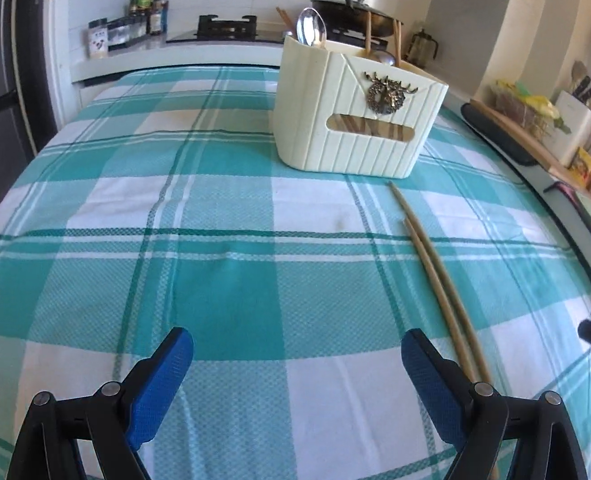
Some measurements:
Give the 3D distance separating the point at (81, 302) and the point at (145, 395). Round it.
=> 5 in
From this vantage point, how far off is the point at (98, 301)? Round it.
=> 6 in
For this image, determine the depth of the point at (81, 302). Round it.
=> 5 in
